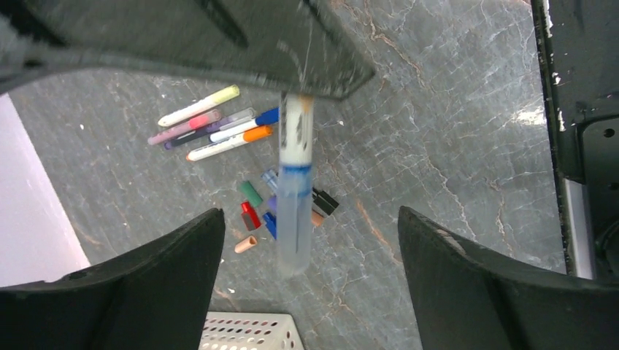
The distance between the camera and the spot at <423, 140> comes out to 27.7 cm.
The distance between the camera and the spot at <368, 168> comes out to 30.5 cm.
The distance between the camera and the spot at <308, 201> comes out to 10.5 cm.
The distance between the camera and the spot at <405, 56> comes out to 26.2 cm.
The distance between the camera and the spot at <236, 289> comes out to 43.3 cm.
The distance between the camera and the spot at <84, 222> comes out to 53.5 cm.
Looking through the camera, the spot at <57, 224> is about 55.6 cm away.
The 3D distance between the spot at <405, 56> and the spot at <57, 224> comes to 63.8 cm.
